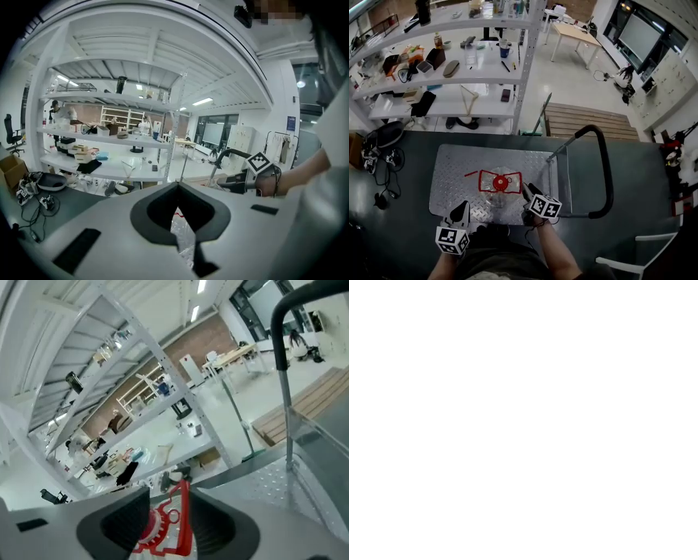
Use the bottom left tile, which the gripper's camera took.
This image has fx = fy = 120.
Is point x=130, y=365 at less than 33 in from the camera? Nope
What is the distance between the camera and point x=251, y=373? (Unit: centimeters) About 311.4 cm
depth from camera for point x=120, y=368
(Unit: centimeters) About 99.6 cm
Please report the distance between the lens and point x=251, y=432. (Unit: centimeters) About 148.0 cm
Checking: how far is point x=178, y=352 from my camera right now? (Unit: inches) About 207.6 in
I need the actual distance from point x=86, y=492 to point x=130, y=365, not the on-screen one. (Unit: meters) About 1.872 m
